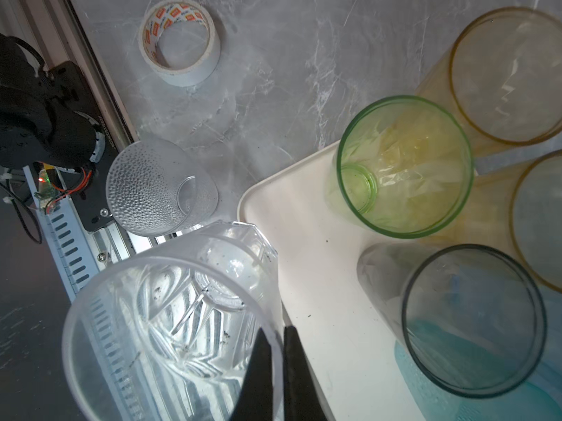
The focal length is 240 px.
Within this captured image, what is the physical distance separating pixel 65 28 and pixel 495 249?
50.9 centimetres

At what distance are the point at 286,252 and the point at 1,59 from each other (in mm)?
288

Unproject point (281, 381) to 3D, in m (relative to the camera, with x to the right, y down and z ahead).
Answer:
(0.000, 0.053, 0.080)

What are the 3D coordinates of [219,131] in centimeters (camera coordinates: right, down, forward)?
(-7.7, -9.3, 29.5)

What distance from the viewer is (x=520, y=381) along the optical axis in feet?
0.451

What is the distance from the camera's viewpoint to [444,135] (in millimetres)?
147

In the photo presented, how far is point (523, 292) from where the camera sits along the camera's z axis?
142mm

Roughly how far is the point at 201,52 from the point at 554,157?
0.349 metres

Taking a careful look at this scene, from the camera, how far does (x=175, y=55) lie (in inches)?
11.83

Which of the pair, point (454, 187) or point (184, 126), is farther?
point (184, 126)

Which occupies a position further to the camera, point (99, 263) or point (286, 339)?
point (99, 263)

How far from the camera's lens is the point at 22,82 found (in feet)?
0.621

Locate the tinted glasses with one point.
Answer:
(406, 164)

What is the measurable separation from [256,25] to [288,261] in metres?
0.283

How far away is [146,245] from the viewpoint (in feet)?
0.962

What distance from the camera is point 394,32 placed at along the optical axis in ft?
0.956

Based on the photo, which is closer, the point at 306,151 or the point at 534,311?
the point at 534,311

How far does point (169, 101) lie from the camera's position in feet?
0.980
